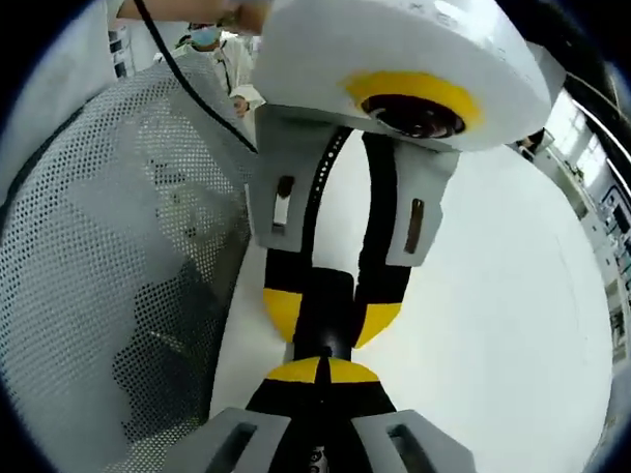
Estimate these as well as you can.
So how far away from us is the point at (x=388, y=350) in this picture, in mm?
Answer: 144 millimeters.
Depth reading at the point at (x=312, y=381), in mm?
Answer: 78 millimeters.
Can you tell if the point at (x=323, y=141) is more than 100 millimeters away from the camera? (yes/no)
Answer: No.
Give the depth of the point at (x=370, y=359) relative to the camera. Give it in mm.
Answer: 140 millimeters.
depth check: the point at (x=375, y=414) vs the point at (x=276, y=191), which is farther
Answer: The point at (x=276, y=191).
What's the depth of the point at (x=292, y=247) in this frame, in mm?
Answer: 113 millimeters.
